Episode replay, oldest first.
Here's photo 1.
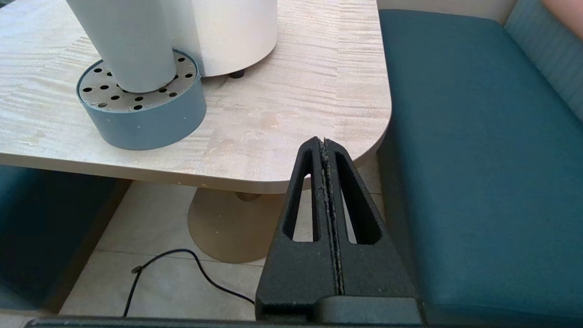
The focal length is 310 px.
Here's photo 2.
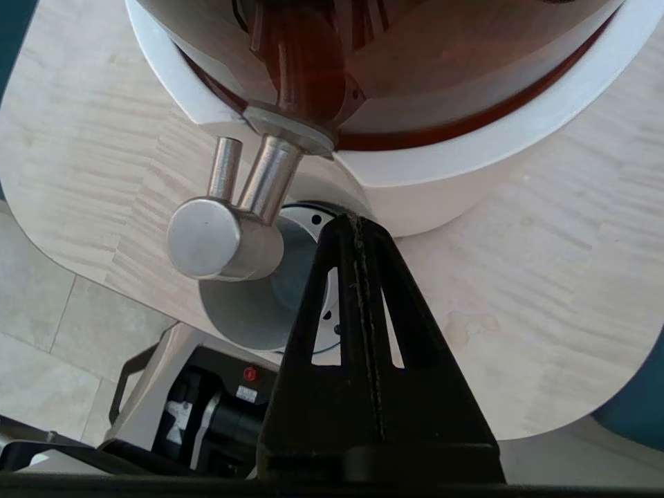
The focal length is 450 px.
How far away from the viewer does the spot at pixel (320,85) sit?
4.8 inches.

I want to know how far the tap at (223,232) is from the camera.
5.4 inches.

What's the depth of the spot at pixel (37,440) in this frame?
19.5 inches.

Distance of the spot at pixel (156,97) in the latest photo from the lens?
17.0 inches.

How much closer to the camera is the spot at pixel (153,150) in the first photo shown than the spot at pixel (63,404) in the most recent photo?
37.8 inches.

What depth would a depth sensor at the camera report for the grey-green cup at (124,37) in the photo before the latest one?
10.2 inches.

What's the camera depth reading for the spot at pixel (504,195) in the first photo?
25.8 inches.

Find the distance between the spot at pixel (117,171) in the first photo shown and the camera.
12.0 inches.

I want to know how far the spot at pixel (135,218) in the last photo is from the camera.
16.8 inches.

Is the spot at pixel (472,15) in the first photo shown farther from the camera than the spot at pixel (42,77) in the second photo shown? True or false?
True.

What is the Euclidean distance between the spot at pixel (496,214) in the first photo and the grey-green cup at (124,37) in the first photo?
27.5 inches.

